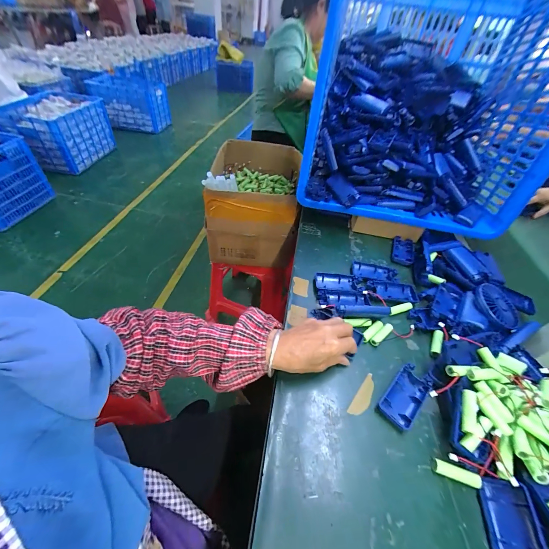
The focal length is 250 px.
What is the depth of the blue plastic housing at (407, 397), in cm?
35.9
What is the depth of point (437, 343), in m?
0.41
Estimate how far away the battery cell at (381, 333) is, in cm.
42.2
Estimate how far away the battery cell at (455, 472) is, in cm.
30.0
